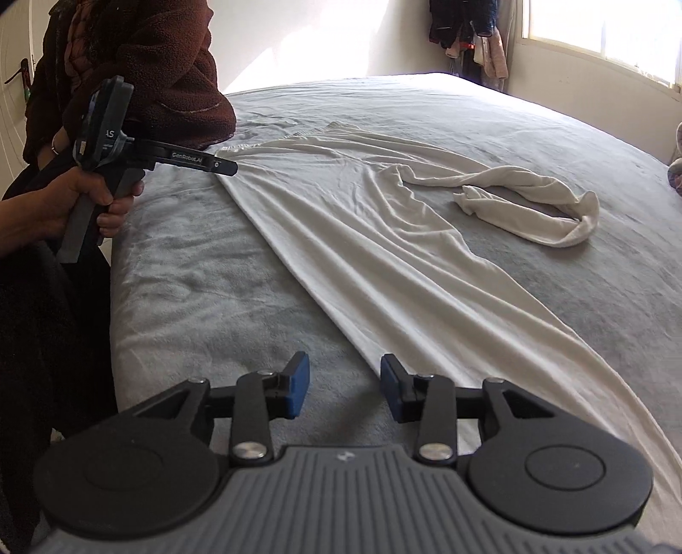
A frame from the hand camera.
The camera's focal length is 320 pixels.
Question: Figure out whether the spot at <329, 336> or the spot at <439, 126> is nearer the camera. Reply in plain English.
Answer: In the depth comparison of the spot at <439, 126> and the spot at <329, 336>, the closer one is the spot at <329, 336>.

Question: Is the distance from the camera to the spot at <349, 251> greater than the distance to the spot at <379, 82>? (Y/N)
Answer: N

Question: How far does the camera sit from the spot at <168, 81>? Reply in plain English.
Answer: The camera's distance to the spot at <168, 81> comes out to 43 cm.

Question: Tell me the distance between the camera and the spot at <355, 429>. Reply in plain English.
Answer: The distance from the camera to the spot at <355, 429> is 15 cm.

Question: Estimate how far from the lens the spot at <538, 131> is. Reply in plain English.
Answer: The spot at <538, 131> appears at a camera distance of 65 cm.

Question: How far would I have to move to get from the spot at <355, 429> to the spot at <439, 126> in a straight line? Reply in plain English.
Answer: The vector from the spot at <355, 429> to the spot at <439, 126> has a length of 63 cm.

